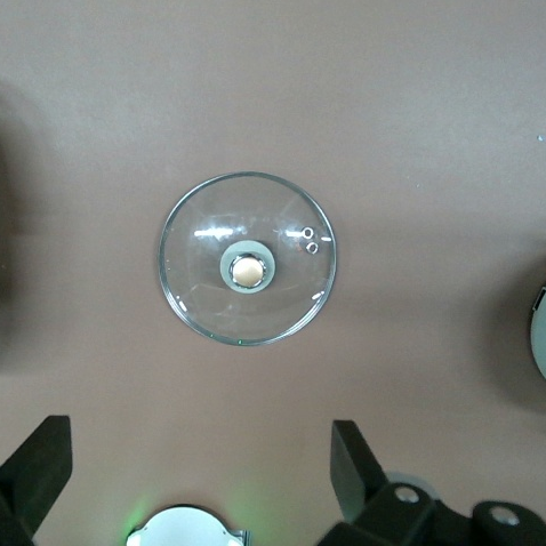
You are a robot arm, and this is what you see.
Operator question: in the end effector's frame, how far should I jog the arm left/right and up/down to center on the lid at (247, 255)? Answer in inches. 1.2 inches to the right; 2.1 inches up
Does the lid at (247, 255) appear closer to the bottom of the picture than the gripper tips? no
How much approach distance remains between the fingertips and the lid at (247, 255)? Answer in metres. 0.397 metres
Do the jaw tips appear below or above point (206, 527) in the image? above
